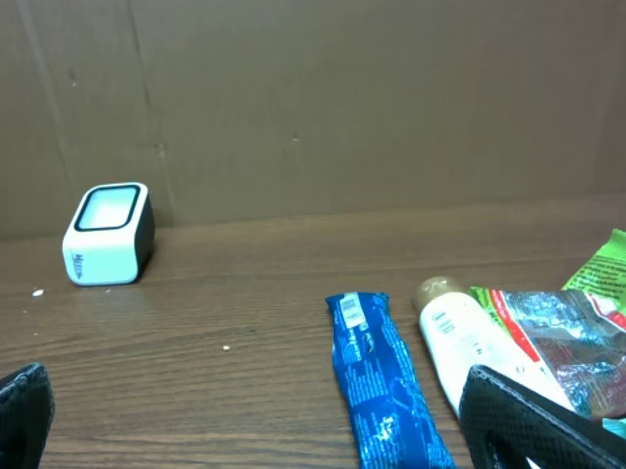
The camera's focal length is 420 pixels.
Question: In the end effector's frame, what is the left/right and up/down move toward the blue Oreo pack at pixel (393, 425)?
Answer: 83 mm to the right; 141 mm down

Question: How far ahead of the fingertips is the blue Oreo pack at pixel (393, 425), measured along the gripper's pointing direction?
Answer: 112 mm

